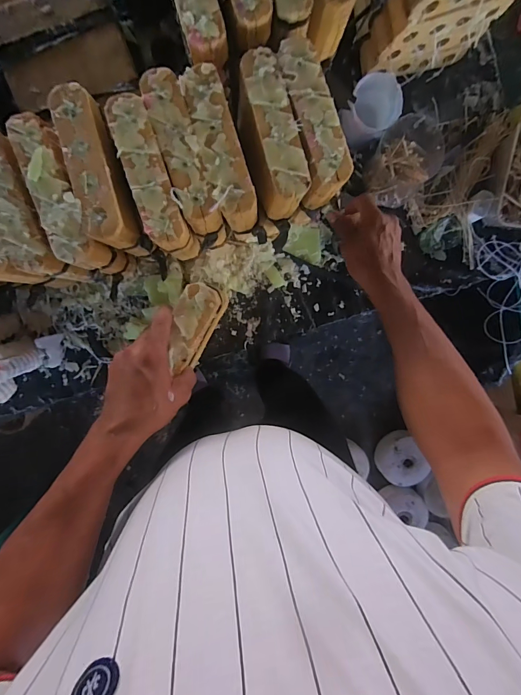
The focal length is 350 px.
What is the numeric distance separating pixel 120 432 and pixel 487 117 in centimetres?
77.7

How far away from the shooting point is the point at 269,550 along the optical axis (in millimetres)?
228

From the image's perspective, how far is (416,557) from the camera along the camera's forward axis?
21.2cm

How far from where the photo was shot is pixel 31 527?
0.34 metres

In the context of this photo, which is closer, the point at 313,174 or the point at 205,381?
the point at 313,174

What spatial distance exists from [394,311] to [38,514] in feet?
1.51

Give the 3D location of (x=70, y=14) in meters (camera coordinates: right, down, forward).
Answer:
(-0.279, -0.489, 0.518)

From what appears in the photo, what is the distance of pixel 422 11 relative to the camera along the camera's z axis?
464mm

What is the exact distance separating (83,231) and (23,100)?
1.006ft

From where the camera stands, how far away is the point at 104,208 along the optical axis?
401mm

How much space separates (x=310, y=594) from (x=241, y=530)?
69 millimetres

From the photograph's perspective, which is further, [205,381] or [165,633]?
[205,381]

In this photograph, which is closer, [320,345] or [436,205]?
[436,205]

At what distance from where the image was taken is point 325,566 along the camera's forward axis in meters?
0.21

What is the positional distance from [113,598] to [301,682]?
0.410 feet

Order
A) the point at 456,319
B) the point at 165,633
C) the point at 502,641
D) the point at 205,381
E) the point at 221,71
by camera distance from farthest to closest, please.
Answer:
the point at 205,381, the point at 456,319, the point at 221,71, the point at 165,633, the point at 502,641

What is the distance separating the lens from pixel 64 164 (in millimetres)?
397

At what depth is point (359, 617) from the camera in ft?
0.58

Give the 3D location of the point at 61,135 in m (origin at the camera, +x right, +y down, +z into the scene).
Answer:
(-0.223, -0.237, 0.395)

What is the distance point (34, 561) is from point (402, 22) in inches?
30.21

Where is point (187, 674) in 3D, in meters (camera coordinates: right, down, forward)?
(-0.034, 0.155, 0.167)

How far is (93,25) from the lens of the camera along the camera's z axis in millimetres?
522

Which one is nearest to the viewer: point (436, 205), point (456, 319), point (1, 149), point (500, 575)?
point (500, 575)
